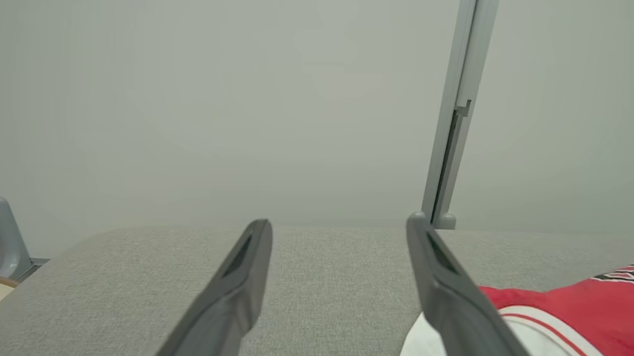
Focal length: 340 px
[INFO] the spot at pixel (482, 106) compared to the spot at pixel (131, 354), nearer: The spot at pixel (131, 354).
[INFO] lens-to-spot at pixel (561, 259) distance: 38.6 cm.
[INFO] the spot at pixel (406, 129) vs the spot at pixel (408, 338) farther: The spot at pixel (406, 129).
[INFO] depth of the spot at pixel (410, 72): 68.6 cm.
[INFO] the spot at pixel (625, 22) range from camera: 62.1 cm.
